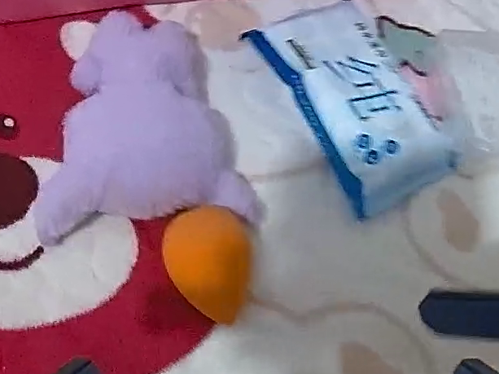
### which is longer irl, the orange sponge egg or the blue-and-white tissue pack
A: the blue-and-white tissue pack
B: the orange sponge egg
A

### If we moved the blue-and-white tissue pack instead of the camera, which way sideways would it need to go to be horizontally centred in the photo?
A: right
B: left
B

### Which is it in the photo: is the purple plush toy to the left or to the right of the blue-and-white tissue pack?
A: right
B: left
B

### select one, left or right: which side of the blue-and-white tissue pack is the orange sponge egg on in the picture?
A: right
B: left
B

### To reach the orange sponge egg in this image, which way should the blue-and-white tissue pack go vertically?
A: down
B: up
A

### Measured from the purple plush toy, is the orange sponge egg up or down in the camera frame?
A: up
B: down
B

